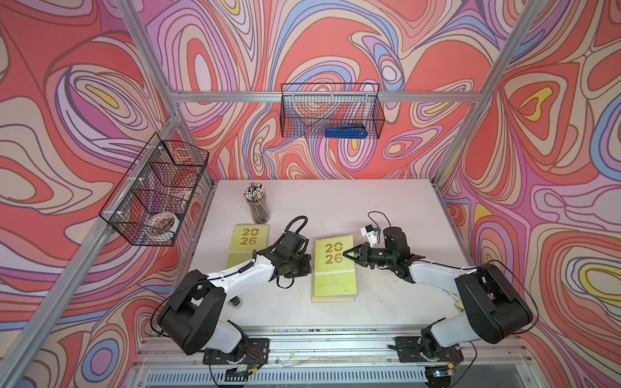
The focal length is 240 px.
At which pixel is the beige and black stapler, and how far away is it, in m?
(235, 301), 0.814 m
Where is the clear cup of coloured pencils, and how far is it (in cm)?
(254, 194), 92.8 cm
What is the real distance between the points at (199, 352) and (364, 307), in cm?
54.7
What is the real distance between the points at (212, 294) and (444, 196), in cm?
117.1
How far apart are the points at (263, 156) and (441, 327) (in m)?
0.96
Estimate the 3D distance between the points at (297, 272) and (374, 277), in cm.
32.4
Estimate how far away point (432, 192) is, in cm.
119.6
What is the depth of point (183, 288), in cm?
44.3
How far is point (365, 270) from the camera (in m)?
0.92
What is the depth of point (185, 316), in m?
0.45
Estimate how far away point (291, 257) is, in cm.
74.6
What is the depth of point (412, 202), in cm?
114.3
